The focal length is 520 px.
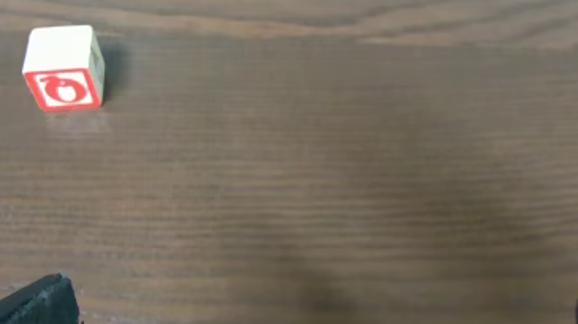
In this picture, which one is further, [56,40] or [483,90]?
[483,90]

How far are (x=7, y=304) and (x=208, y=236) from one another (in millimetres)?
146

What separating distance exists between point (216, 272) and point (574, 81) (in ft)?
0.773

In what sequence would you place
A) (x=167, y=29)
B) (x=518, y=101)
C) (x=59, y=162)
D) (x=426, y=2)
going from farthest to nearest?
1. (x=426, y=2)
2. (x=167, y=29)
3. (x=518, y=101)
4. (x=59, y=162)

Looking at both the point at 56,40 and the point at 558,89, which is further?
the point at 558,89

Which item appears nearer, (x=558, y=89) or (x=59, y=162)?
(x=59, y=162)

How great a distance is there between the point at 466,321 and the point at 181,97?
17.7cm

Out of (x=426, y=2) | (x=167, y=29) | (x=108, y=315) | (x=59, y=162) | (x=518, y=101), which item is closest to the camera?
(x=108, y=315)

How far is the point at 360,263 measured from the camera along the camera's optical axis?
22.7 centimetres

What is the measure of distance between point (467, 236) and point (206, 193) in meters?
0.123

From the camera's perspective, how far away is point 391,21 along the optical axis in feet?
1.049

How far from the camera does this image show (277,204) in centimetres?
24.2

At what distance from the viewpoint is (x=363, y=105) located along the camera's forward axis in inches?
10.99

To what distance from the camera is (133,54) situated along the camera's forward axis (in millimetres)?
293

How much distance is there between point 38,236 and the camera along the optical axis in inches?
9.04

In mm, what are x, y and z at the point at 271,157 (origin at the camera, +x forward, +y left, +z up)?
(257, 8, 3)

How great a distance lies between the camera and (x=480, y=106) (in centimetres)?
28.2

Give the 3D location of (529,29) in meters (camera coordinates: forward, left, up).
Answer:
(0.322, -0.158, 0.087)

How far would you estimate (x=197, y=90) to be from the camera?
28.1cm

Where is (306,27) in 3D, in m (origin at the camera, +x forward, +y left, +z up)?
(0.313, -0.011, 0.083)

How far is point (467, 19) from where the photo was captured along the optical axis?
1.063ft

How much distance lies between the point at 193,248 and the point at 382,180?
0.094 meters

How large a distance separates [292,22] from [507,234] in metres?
0.176
